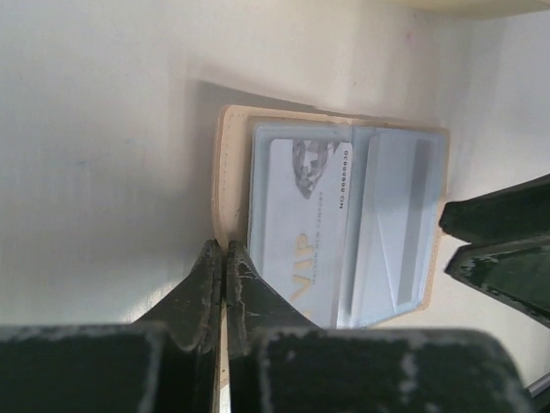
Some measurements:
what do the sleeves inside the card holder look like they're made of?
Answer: they look like they're made of see-through plastic.
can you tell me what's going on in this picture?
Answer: a gripper is at the edge of an open beige card holder with a vip card in one of its sleeves, lying on a pale surface.
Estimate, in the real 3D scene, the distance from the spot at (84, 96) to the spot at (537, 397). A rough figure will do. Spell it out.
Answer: Forty-eight centimetres
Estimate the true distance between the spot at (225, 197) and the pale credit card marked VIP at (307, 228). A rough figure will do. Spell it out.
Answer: Four centimetres
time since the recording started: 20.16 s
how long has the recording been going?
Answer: it's been going for 20.16 s.
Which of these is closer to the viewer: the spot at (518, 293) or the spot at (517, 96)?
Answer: The spot at (518, 293)
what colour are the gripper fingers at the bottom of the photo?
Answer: black
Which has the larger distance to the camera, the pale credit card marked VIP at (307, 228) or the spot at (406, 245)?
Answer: The spot at (406, 245)
